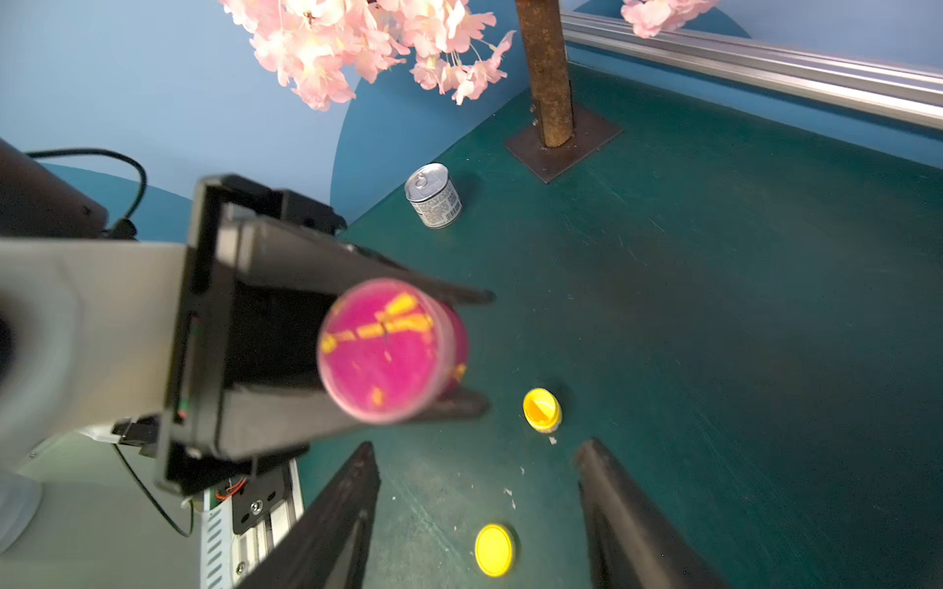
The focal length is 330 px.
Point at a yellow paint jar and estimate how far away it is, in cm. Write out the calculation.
Pixel: (541, 406)
Endpoints: (529, 424), (555, 398)
Size in the image = √((555 − 529)² + (424 − 398)²) = 37 px
Real size ≈ 3.3 cm
Depth = focal length × real size / size in the image = 330 × 3.3 / 37 = 29.4 cm
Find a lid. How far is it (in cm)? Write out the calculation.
Pixel: (492, 543)
Endpoints: (475, 550), (513, 550)
Size in the image = 513 − 475 = 38 px
Real size ≈ 3.3 cm
Depth = focal length × real size / size in the image = 330 × 3.3 / 38 = 28.7 cm
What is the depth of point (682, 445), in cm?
28.5
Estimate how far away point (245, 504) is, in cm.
38.3
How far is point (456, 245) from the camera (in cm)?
50.9
